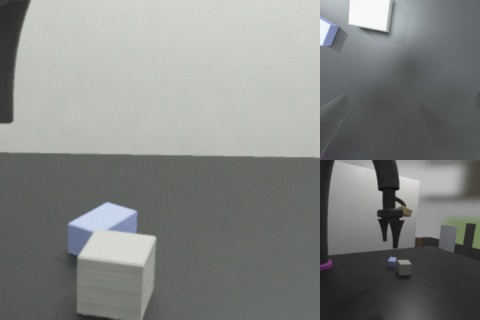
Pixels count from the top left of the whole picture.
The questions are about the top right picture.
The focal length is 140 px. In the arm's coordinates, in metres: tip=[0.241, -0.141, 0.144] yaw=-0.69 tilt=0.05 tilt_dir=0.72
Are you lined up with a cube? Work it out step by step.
Cube: at (371, 14)
Going straight down, the gripper lands at: (405, 66)
Offset right in the picture ≈ -0.044 m
Offset up in the picture ≈ 0.075 m
Picture right, in the arm's axes = (cos(yaw), sin(yaw)) = (cos(-0.69), sin(-0.69)) = (0.771, -0.637)
Picture up, in the arm's axes = (-sin(yaw), cos(yaw)) = (0.637, 0.771)
Move = offset right * picture right + offset up * picture up = -0.044 * (0.771, -0.637) + 0.075 * (0.637, 0.771) = (0.014, 0.086) m
Target = tip + move = (0.241, -0.141) + (0.014, 0.086) = (0.255, -0.055) m
Distance to move = sqrt(0.014^2 + 0.086^2) = 0.087 m
Lined up (within 0.02 m)? 0.087 >= 0.02, so no
